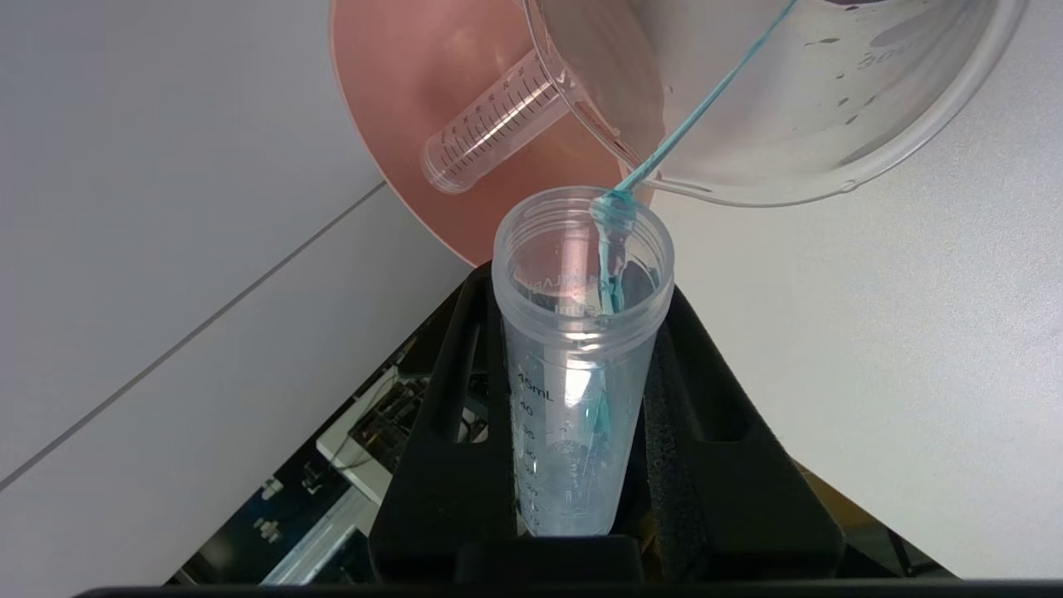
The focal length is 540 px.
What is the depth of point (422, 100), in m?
0.26
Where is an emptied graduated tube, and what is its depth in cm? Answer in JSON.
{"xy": [515, 110], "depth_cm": 22.1}
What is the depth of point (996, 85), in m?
0.16
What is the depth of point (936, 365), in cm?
23.8
